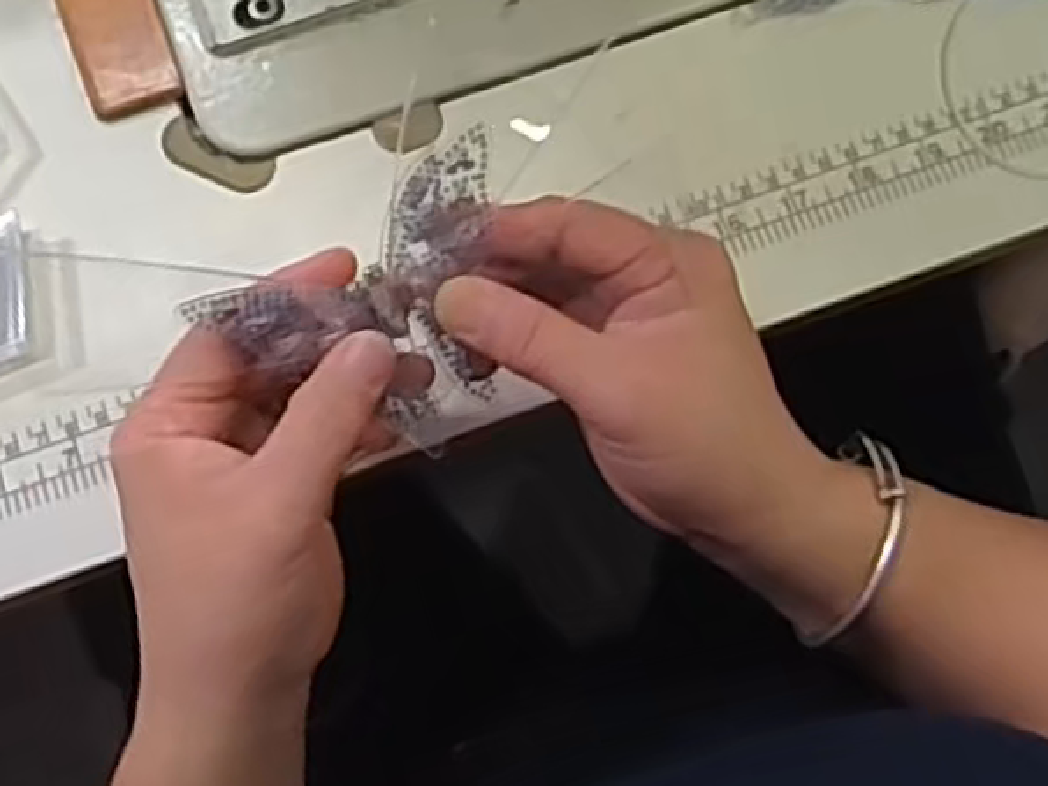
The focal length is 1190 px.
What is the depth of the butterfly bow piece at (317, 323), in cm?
33.9
